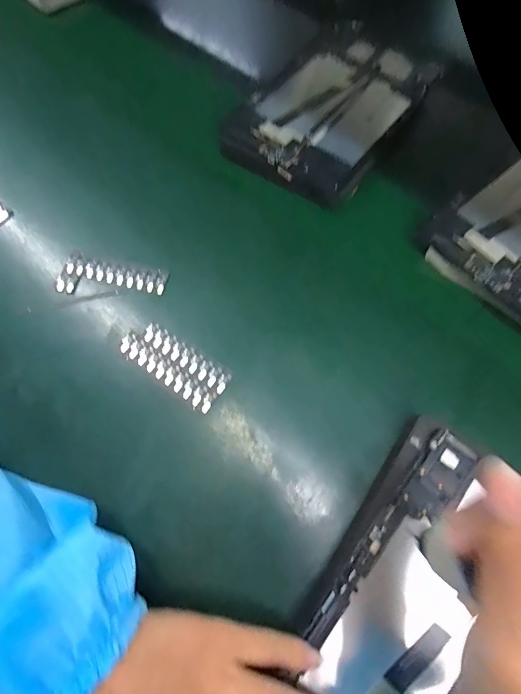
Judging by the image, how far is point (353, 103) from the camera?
16.44 inches

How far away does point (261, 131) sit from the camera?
0.394 m

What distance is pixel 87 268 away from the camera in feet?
1.156

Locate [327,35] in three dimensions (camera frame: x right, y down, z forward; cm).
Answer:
(8.2, -38.4, 46.2)

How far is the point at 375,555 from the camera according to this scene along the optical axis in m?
0.248

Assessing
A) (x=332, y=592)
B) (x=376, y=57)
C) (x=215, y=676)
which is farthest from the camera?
(x=376, y=57)

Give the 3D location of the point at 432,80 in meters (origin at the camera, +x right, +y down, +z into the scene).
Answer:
(0.199, -0.309, 0.434)

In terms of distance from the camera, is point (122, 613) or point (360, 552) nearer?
point (122, 613)

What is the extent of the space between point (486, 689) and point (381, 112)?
468 mm

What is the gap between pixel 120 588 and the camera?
0.217 metres

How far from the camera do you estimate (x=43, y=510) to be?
0.272m

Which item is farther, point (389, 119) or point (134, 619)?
point (389, 119)

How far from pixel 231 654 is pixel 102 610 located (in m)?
0.073

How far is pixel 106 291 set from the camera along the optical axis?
0.352m

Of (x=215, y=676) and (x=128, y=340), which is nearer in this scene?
(x=215, y=676)

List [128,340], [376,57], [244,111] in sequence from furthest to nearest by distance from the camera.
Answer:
[376,57] → [244,111] → [128,340]

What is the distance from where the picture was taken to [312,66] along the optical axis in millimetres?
442

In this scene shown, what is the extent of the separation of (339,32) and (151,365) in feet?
1.530

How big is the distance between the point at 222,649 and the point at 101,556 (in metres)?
0.084

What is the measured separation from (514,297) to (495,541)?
27.1 cm

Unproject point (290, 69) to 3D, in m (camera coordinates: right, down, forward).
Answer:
(0.035, -0.329, 0.444)

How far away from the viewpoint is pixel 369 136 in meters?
0.396

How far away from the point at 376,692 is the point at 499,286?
31.4cm
